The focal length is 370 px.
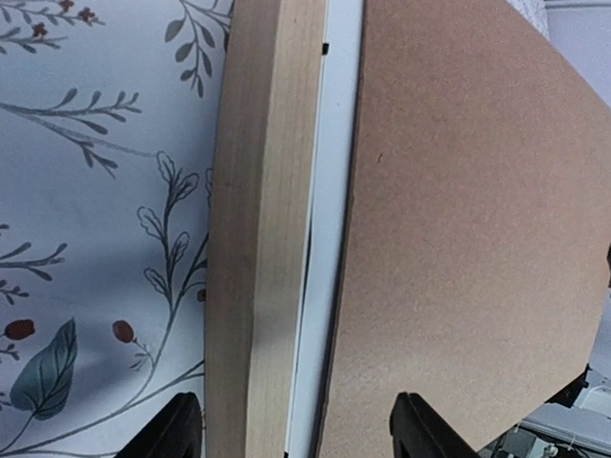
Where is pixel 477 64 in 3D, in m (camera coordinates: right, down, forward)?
(0.085, -0.080, 0.155)

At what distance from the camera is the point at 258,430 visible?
103 mm

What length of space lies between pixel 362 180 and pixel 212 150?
52mm

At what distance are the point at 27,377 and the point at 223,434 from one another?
6.7cm

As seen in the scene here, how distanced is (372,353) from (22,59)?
15.7cm

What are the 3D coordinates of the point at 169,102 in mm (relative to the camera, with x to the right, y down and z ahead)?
(-39, -36, 96)

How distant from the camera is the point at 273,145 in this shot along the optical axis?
0.299ft

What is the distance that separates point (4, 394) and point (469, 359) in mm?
222

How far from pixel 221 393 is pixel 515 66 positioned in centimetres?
21.9

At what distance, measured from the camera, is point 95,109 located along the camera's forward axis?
82 mm

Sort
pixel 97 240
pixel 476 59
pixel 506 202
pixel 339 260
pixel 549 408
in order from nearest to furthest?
pixel 97 240, pixel 339 260, pixel 476 59, pixel 506 202, pixel 549 408

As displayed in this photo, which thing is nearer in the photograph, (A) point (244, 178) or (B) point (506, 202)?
(A) point (244, 178)

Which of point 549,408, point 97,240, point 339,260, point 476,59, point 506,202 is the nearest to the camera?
point 97,240

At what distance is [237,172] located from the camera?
0.327ft

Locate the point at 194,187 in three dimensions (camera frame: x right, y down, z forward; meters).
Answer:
(-0.033, -0.012, 0.107)

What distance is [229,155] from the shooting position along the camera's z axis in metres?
0.103

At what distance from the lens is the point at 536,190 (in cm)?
20.8

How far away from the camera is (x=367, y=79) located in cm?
12.0

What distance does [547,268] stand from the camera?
0.242 m

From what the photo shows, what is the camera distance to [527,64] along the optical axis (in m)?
0.182

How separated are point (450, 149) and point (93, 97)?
0.138 metres

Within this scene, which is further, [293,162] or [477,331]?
[477,331]
